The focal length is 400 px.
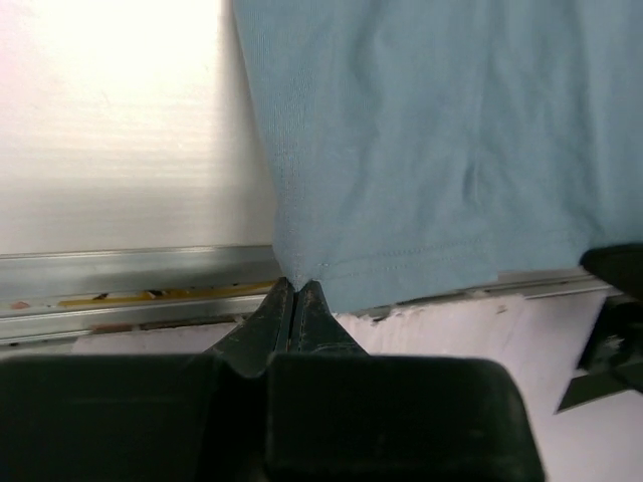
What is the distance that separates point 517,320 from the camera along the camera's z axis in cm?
28.2

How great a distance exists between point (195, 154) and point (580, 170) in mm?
208

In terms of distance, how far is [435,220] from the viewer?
0.669 ft

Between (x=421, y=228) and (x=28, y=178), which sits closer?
(x=28, y=178)

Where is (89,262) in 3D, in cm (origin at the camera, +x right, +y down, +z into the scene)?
(-9.6, 0.8, 16.7)

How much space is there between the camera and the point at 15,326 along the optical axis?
0.16m

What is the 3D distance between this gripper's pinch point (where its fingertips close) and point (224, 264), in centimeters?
5.6

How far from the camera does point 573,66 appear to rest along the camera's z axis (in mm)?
202

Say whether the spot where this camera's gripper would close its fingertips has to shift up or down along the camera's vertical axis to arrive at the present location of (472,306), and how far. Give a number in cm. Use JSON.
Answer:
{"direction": "down", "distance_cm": 2.4}

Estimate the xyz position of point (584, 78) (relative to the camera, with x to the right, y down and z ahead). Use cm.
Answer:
(14.1, -8.7, 20.3)

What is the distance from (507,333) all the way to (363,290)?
15.1cm

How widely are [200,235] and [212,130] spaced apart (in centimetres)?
4.7

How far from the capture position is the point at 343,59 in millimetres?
164

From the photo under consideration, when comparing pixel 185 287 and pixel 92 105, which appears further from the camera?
pixel 185 287

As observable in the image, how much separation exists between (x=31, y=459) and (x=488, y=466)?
0.113ft

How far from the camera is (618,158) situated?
0.22 metres

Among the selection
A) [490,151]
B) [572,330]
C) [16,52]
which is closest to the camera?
[16,52]

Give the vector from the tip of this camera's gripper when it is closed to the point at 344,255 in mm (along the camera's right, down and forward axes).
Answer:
(20, -12, 39)

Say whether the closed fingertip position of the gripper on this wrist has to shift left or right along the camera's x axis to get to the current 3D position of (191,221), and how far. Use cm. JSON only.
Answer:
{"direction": "left", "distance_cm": 5.0}

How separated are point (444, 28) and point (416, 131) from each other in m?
0.04

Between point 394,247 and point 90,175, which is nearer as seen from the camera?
point 90,175

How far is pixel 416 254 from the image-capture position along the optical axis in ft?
0.67

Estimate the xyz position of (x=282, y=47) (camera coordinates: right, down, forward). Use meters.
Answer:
(-0.012, -0.078, 0.154)

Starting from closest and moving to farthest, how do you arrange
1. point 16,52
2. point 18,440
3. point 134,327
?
1. point 18,440
2. point 16,52
3. point 134,327

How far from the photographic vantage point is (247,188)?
0.18 meters

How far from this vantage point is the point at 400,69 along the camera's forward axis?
0.565 feet

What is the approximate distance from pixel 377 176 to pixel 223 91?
3.05 inches
